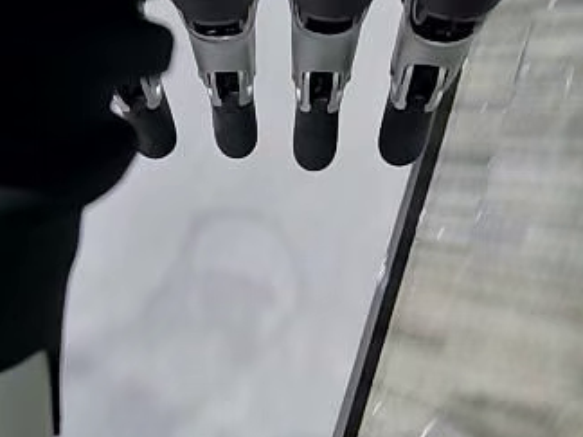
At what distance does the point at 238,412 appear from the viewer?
50.4cm

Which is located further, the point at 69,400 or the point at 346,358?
the point at 346,358

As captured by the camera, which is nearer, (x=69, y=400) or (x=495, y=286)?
(x=69, y=400)

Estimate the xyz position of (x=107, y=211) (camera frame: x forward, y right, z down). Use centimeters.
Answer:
(37.0, -12.1, -0.4)

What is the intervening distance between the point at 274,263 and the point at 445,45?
1.257 feet

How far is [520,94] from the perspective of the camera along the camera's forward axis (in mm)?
721

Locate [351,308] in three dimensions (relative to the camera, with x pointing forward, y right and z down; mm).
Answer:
(635, 68, 102)

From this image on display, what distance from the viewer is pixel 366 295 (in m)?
0.656

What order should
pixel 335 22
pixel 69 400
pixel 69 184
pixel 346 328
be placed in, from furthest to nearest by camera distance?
pixel 346 328
pixel 69 400
pixel 335 22
pixel 69 184

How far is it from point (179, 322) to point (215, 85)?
11.60 inches

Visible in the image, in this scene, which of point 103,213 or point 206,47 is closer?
point 206,47

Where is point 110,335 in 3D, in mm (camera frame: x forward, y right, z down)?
(384, -126, 81)

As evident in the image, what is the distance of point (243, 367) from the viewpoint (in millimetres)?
498

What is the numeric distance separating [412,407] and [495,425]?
9.4 cm

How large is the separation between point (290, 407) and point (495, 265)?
0.293 m

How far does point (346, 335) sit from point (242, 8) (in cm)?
53.7

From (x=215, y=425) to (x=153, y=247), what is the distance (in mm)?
181

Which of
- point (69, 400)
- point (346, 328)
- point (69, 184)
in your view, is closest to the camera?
point (69, 184)

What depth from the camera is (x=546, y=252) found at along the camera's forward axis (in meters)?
0.648

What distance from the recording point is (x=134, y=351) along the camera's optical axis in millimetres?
401

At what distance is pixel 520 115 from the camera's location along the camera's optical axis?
2.338 feet

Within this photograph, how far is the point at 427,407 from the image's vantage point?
2.144ft

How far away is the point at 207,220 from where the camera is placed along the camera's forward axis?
440 millimetres
